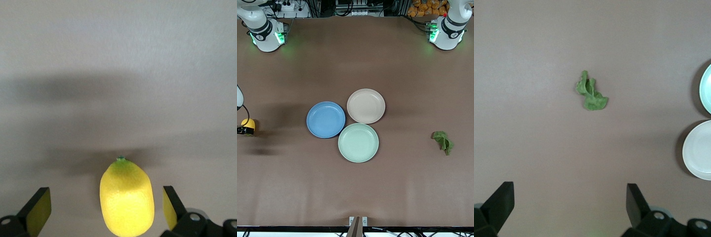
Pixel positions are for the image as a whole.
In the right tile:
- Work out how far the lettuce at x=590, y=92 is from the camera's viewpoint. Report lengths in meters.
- about 0.579m
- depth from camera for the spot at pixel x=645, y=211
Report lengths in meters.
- about 0.115m
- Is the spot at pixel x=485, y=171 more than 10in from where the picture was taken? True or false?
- true
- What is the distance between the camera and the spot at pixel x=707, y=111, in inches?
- about 24.4in
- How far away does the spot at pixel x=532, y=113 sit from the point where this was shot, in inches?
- about 24.2in
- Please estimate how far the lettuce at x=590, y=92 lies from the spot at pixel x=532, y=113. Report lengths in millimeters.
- about 205mm
